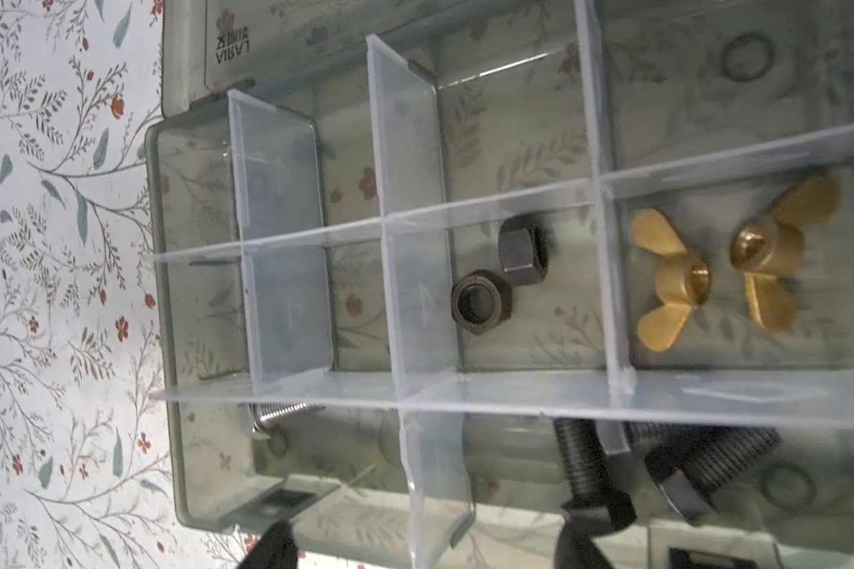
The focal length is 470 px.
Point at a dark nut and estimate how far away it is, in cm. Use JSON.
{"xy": [479, 298], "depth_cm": 20.9}
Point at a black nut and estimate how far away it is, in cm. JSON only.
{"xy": [521, 248], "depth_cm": 17.9}
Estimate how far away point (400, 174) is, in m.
0.181
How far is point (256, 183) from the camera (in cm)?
21.1
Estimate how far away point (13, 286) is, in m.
0.418
